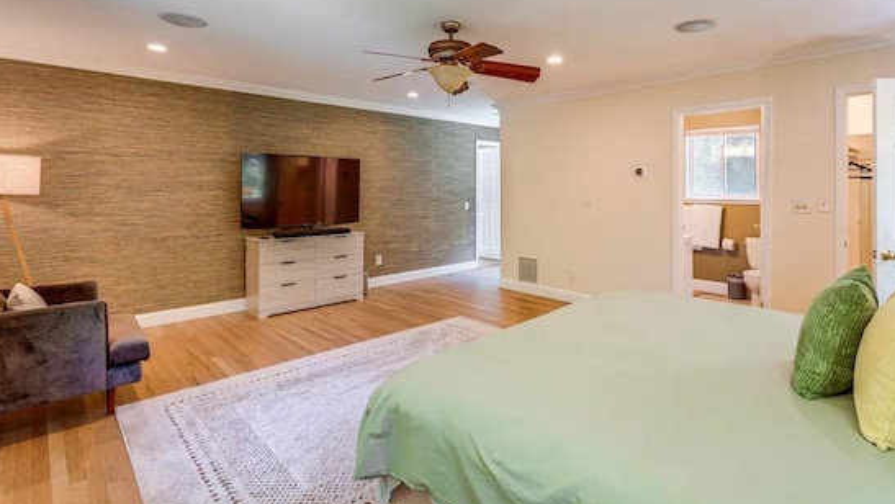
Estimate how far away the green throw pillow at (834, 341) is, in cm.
141.1
